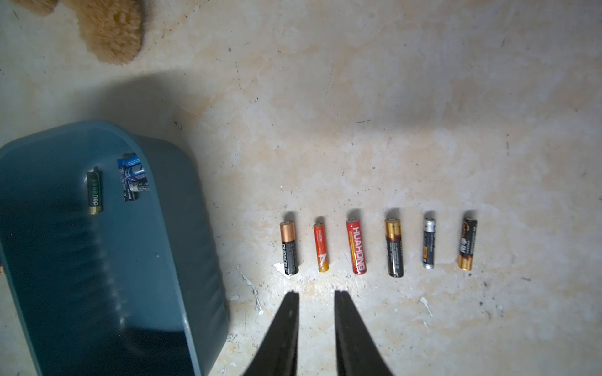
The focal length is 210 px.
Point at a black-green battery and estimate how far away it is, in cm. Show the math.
Position in the image: (92, 178)
Edge pixels: (93, 170), (95, 214)
Apparent size = √((95 - 93)² + (214 - 170)²) = 44 px
Real size ≈ 4.5 cm
Distance = focal length · real size / apparent size = 210 · 4.5 / 44 = 21.5 cm
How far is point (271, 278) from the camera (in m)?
0.222
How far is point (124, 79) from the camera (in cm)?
22.2
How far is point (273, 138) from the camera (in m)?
0.208
